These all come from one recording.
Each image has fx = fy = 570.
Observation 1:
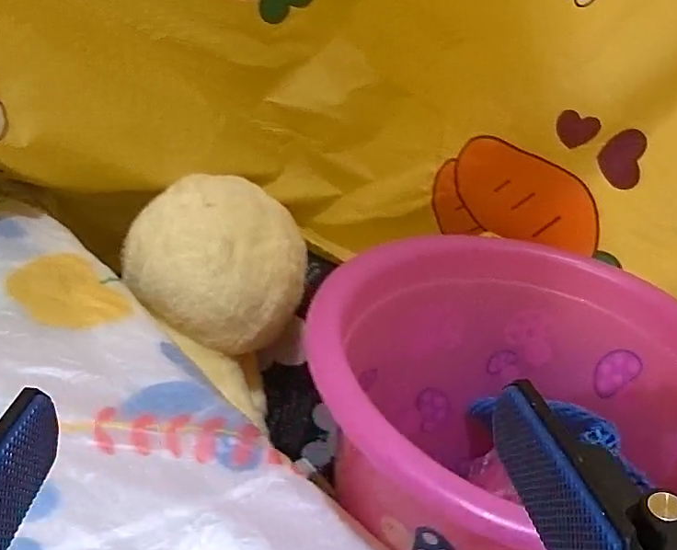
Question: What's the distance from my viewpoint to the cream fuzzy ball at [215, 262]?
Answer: Approximately 376mm.

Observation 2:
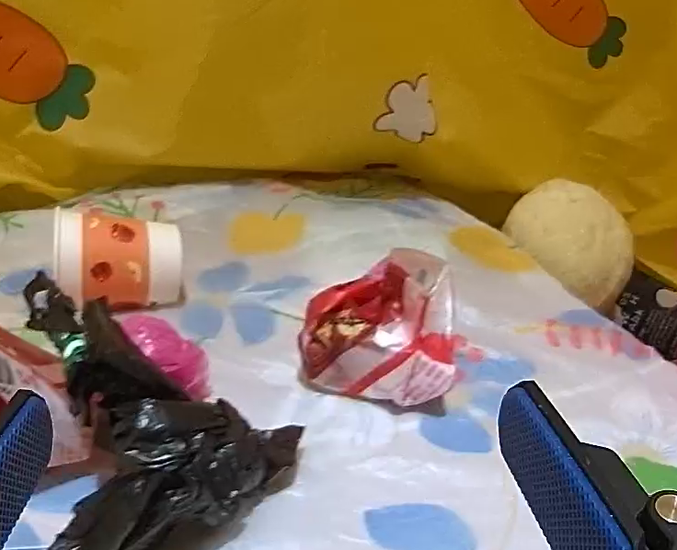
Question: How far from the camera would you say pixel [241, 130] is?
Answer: The depth is 459mm.

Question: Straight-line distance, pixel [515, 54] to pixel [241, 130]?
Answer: Roughly 312mm.

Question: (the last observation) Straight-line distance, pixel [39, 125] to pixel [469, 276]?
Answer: Just about 390mm.

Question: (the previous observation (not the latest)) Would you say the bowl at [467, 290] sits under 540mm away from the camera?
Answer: yes

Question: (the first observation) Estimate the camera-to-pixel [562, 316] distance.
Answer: Approximately 355mm.

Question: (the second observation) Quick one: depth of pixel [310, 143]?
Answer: 472mm or so.

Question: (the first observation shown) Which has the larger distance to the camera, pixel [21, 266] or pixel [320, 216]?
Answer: Pixel [320, 216] is the more distant one.

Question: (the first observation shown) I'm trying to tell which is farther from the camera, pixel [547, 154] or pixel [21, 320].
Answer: Pixel [547, 154] is further away.

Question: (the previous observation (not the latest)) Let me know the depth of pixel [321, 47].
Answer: 503mm from the camera.

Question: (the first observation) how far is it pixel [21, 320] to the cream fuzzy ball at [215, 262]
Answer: About 139mm apart.

